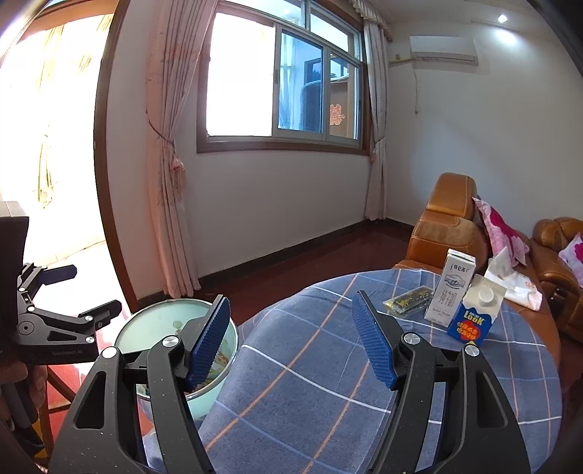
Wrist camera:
farther of the gold-green wrapper seen at <408, 301> and the blue carton seen at <474, 317>:
the gold-green wrapper
the orange leather sofa seen at <448, 226> observed depth:
947 millimetres
camera-to-basin seen at <153, 325> distance:
357 millimetres
